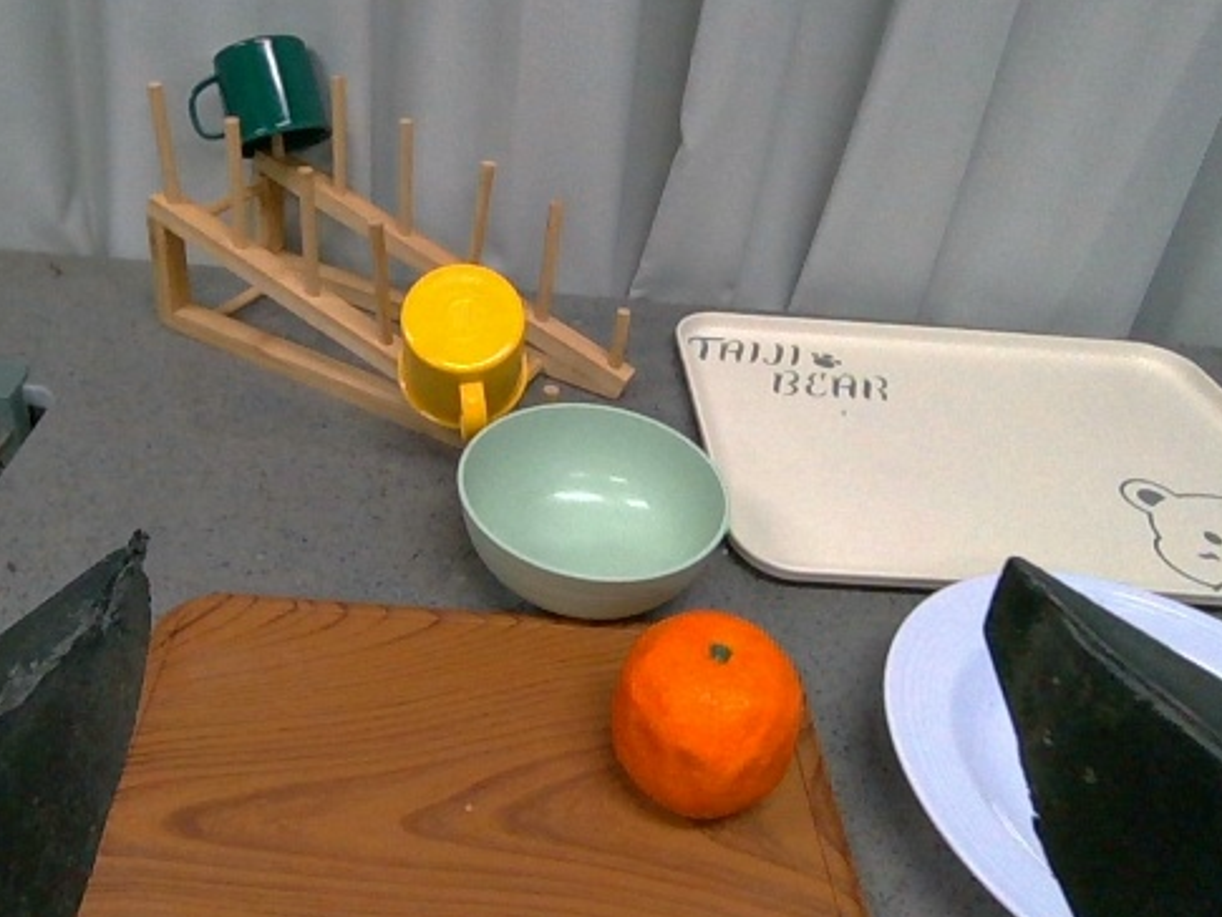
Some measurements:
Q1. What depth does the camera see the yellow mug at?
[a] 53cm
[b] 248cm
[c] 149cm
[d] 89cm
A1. a

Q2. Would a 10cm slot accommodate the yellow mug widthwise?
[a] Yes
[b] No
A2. a

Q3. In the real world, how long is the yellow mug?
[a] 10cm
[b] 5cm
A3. a

